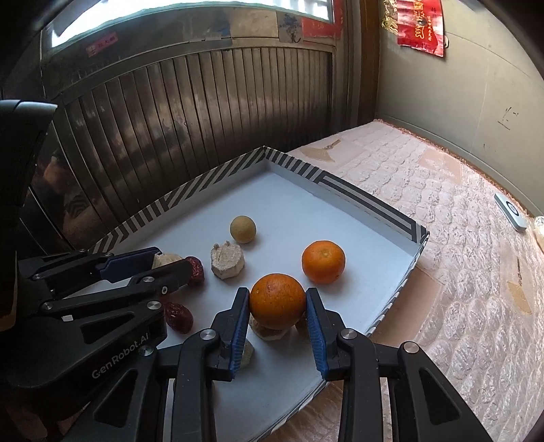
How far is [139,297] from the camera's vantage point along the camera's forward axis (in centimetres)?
8.6

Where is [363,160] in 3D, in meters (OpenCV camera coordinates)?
(0.148, -0.134, 0.303)

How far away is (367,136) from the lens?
14.89 inches

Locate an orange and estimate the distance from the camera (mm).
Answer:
(276, 301), 105 mm

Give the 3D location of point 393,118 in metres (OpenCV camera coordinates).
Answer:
(0.424, -0.433, 0.555)

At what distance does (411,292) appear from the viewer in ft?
0.496

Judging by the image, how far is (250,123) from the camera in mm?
374

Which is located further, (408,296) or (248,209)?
(248,209)

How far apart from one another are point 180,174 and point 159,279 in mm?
278

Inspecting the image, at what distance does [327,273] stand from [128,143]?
1.046 ft

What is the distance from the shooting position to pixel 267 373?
0.401ft

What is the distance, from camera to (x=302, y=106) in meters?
0.440

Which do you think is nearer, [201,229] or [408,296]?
[408,296]

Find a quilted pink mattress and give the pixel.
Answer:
(458,220)

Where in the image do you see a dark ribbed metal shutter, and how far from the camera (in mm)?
[204,112], 296 mm

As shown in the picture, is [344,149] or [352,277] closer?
[352,277]

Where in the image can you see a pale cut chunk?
[267,331]

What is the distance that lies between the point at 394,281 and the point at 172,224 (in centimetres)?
23.7

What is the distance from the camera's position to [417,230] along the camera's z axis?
15.7 cm

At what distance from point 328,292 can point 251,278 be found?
0.064 meters

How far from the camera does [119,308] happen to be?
0.075m
